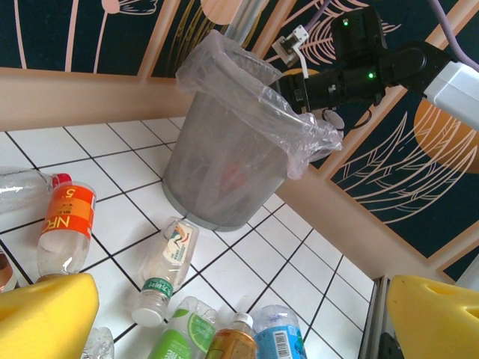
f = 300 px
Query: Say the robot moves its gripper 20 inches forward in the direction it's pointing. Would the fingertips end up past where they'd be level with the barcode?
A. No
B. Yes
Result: B.
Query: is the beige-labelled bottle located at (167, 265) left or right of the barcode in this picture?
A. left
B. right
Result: A.
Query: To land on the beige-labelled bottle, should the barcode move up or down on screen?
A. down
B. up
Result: B.
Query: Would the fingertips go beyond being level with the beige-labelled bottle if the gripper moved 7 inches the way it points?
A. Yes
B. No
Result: B.
